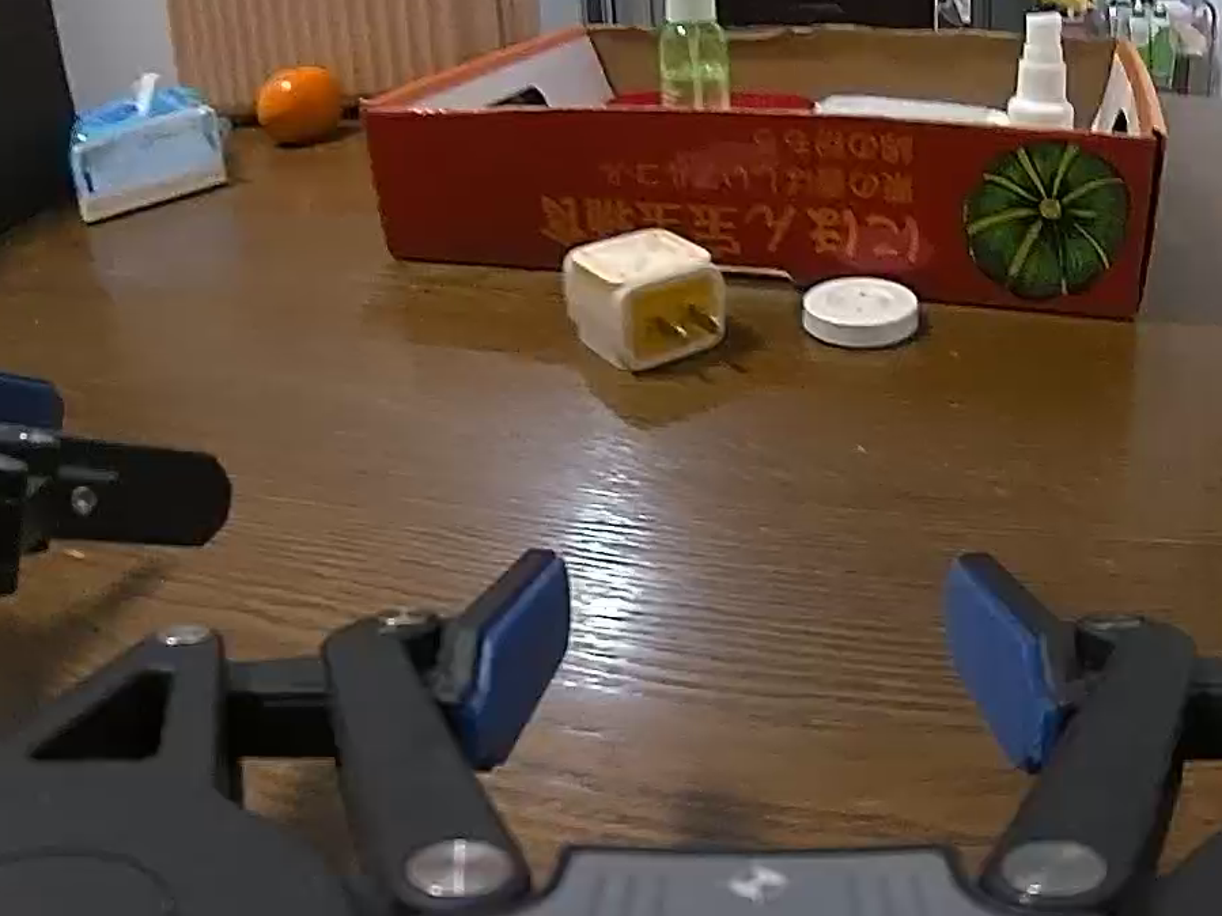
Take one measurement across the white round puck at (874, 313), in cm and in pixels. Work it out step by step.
Actual span ≈ 3.9 cm
Opposite edges: (802, 313), (919, 313)
Span in pixels = 919 - 802 = 117 px
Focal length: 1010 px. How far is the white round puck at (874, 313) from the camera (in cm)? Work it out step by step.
Distance = focal length * actual span / span in pixels = 1010 * 3.9 / 117 = 33.7 cm
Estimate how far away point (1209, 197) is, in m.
0.479
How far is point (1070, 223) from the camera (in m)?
0.337
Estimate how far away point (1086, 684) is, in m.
0.085
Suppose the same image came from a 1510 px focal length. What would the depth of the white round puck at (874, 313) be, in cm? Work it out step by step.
Distance = focal length * actual span / span in pixels = 1510 * 3.9 / 117 = 50.3 cm
